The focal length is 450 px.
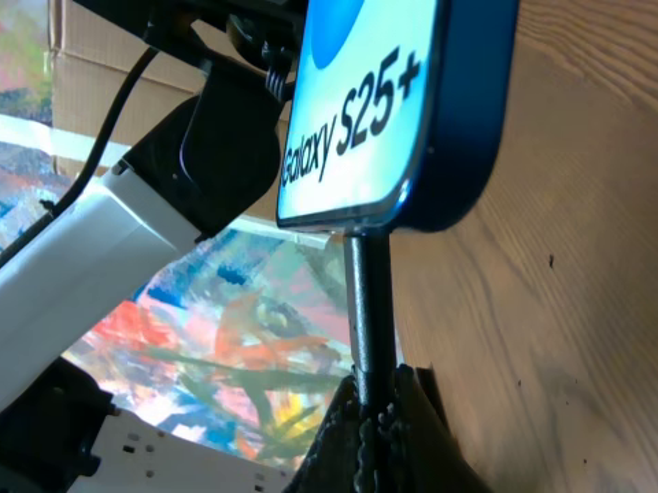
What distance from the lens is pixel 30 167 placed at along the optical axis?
802 mm

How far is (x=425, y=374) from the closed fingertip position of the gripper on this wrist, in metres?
0.527

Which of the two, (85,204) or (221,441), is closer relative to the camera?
(85,204)

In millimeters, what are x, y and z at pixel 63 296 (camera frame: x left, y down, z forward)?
(140, 26, 246)

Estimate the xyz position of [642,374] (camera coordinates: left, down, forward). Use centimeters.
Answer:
(-21.8, 8.9, 29.0)

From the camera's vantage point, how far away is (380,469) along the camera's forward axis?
0.202 ft

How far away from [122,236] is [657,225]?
352 mm

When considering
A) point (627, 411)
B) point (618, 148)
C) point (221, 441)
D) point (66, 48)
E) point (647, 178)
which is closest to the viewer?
point (627, 411)

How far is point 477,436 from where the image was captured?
1.486 feet

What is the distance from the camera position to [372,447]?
0.067 meters

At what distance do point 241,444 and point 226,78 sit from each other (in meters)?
1.280

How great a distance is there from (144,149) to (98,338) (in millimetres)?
982

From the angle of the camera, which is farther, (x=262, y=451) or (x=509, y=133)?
(x=262, y=451)

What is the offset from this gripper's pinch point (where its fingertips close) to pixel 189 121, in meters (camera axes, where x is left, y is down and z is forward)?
(0.072, -0.093, 0.119)

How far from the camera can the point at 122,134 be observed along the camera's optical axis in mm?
738

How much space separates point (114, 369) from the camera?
111.3 centimetres

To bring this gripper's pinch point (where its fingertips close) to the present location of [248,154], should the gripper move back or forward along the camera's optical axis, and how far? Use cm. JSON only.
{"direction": "forward", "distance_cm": 12.5}

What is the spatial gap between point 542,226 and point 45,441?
0.441m

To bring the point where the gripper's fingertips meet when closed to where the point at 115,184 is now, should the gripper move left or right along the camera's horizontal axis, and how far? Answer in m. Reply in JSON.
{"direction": "left", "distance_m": 0.108}

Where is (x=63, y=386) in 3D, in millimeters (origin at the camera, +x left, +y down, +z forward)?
(180, 96, 317)

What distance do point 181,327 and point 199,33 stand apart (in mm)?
891

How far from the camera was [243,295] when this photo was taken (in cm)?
98.7

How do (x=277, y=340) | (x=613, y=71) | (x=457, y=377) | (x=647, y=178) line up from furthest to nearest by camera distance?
1. (x=277, y=340)
2. (x=457, y=377)
3. (x=613, y=71)
4. (x=647, y=178)

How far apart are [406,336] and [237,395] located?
0.659 metres

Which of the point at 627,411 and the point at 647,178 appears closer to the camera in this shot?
the point at 627,411

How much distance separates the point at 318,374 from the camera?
1.138m

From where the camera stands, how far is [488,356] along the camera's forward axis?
466 mm
